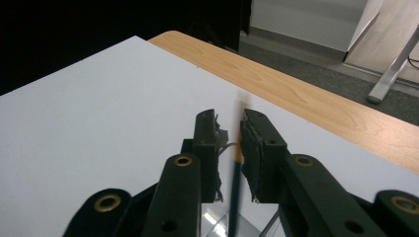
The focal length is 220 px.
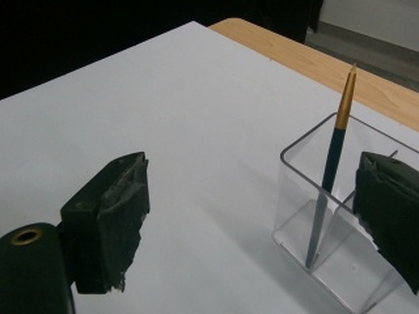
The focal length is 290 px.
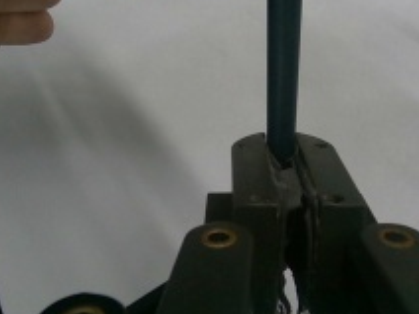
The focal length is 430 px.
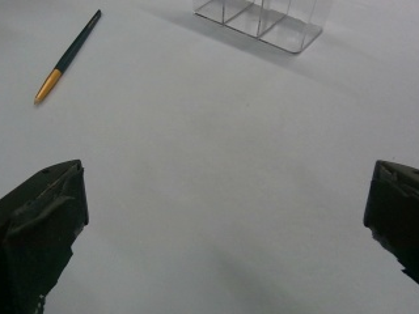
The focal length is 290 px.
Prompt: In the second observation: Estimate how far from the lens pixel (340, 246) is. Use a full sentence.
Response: Pixel (340, 246) sits 0.5 ft from the camera.

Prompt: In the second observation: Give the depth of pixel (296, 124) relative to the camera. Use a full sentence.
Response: The picture puts pixel (296, 124) at a depth of 1.1 ft.

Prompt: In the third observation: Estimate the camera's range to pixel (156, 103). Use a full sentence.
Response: Measured from the camera, pixel (156, 103) is 0.8 ft away.

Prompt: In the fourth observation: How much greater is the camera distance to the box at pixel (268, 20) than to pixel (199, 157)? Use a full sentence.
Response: Relative to pixel (199, 157), the box at pixel (268, 20) is further back by 0.2 ft.

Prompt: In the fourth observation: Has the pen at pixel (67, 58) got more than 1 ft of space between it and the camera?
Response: no

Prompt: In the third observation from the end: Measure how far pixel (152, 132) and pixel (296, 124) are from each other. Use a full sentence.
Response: A straight line from pixel (152, 132) to pixel (296, 124) would be 0.5 ft long.

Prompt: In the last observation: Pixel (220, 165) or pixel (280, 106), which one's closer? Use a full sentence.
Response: Of pixel (280, 106) and pixel (220, 165), the shallower in depth is pixel (220, 165).

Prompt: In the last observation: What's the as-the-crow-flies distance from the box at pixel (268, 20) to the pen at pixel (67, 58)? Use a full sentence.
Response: The direct distance between the box at pixel (268, 20) and the pen at pixel (67, 58) works out to 0.6 ft.

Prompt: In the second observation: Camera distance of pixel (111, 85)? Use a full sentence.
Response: From the look of it, pixel (111, 85) is 1.4 ft from the camera.

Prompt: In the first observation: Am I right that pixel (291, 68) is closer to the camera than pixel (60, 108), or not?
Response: no

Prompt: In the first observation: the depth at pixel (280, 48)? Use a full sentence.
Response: The camera is separated from pixel (280, 48) by 5.3 ft.

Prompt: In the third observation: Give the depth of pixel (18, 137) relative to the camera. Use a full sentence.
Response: Along the camera's viewing axis, pixel (18, 137) is 0.8 ft out.

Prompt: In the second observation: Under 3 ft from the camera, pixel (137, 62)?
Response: yes

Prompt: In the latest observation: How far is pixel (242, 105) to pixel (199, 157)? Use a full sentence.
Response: Measured in 3D, the distance from pixel (242, 105) to pixel (199, 157) is 0.2 ft.

